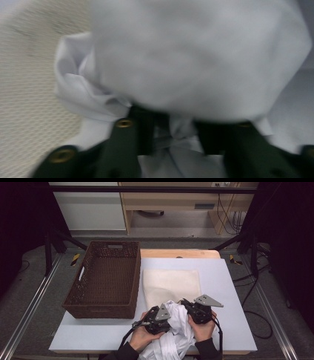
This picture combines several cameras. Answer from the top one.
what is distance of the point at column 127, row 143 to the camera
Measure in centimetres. 6.3
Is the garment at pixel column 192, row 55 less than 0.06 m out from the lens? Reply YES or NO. NO
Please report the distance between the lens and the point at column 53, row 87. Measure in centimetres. 16.9
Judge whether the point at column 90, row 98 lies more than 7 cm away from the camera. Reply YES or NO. YES
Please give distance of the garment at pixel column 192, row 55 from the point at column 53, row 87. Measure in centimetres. 15.4
